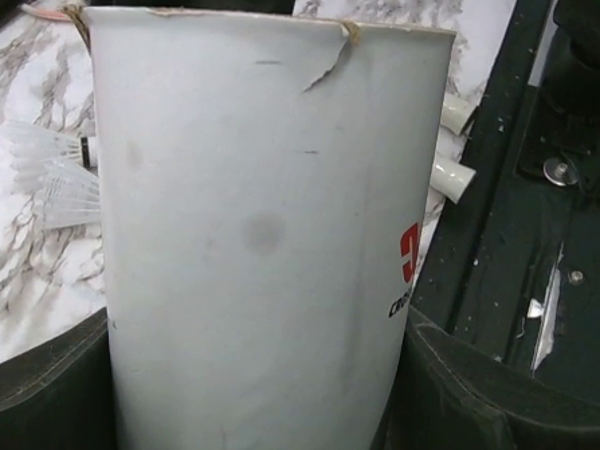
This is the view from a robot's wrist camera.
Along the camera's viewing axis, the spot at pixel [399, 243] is 9 cm out.
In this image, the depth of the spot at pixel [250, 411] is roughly 9 cm.
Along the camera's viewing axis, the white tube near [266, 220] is 8 cm out.
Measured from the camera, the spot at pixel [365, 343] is 9 cm away.
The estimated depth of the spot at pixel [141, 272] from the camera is 8 cm.
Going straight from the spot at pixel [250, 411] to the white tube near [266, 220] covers 3 cm.
